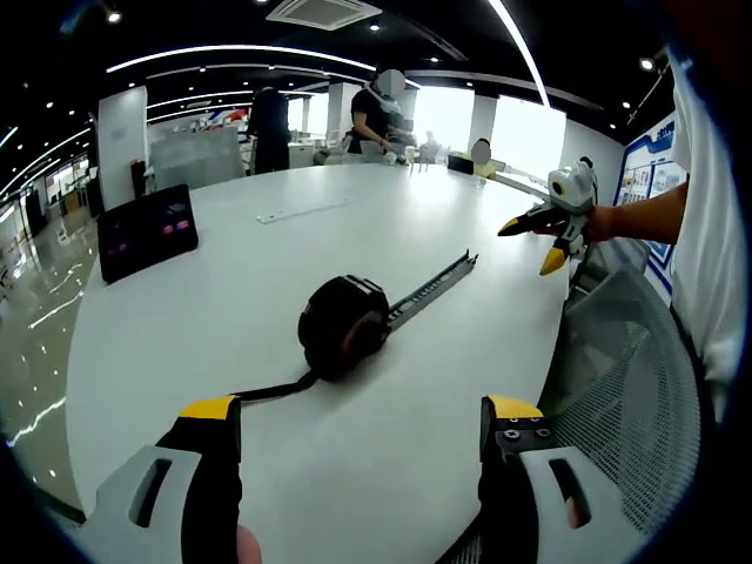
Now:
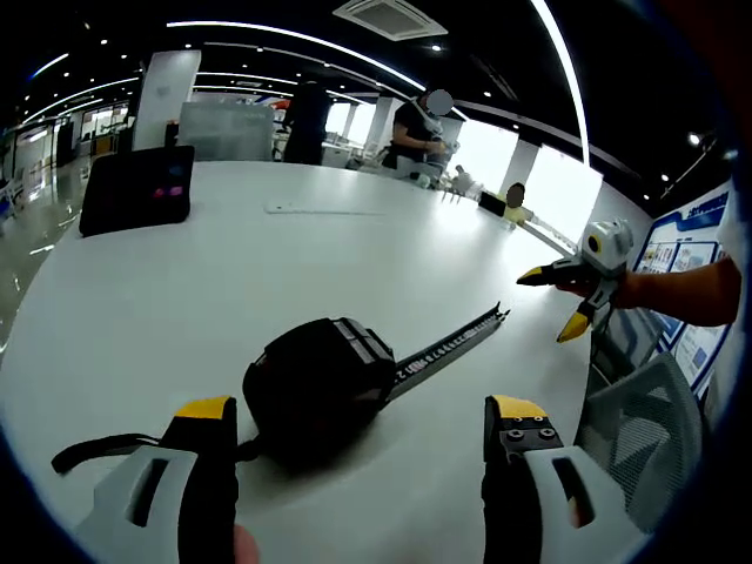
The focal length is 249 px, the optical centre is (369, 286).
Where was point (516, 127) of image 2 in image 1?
[470, 84]
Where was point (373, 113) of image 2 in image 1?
[327, 101]
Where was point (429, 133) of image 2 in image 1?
[387, 114]
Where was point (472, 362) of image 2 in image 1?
[453, 298]
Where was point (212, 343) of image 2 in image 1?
[258, 327]
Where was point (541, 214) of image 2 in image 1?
[512, 163]
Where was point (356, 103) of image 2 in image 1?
[308, 96]
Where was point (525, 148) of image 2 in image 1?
[484, 102]
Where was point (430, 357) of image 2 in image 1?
[416, 298]
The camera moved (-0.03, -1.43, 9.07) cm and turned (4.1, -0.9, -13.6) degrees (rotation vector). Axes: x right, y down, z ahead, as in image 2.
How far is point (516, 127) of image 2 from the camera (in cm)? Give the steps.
In image 1: (470, 84)
Lens distortion: too large to triangulate
Estimated depth ≈ 415.5 cm
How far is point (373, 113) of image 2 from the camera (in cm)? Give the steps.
In image 1: (327, 101)
Lens distortion: too large to triangulate
Estimated depth ≈ 543.1 cm
